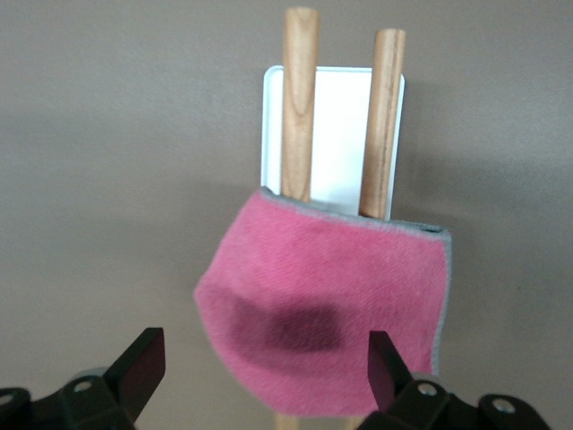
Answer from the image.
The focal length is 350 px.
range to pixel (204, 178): 12 in
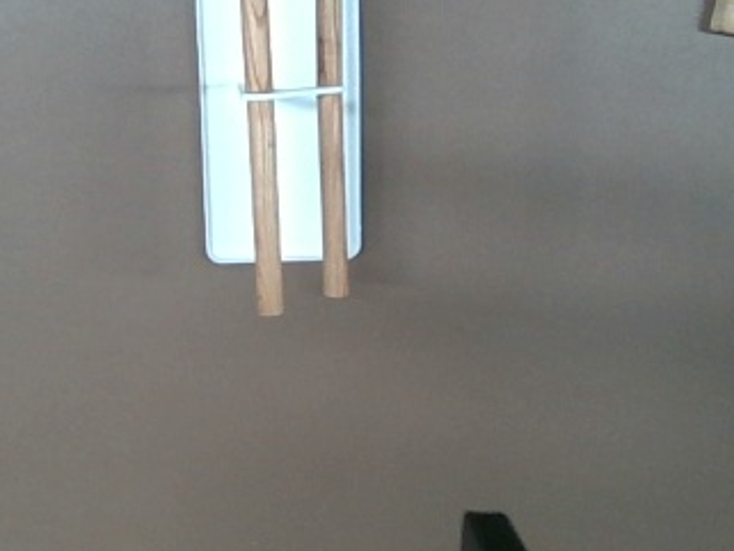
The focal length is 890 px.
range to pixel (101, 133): 23 in
